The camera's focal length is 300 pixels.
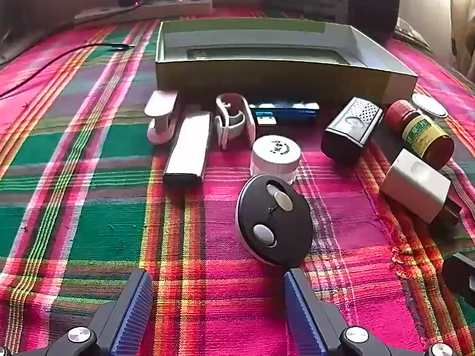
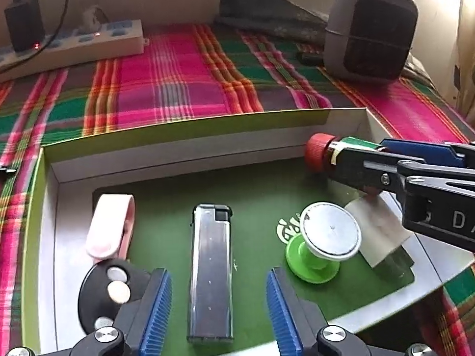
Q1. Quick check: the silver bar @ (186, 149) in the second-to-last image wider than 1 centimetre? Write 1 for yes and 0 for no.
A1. 1

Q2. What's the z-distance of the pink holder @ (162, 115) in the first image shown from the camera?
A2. Looking through the camera, the pink holder @ (162, 115) in the first image shown is about 18 centimetres away.

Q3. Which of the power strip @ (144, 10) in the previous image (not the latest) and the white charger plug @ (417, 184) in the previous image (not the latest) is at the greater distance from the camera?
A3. Of the power strip @ (144, 10) in the previous image (not the latest) and the white charger plug @ (417, 184) in the previous image (not the latest), the one farther from the camera is the power strip.

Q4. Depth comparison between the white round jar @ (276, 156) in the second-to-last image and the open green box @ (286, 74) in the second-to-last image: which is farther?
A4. Depth comparison of the white round jar @ (276, 156) in the second-to-last image and the open green box @ (286, 74) in the second-to-last image: the farther is the open green box.

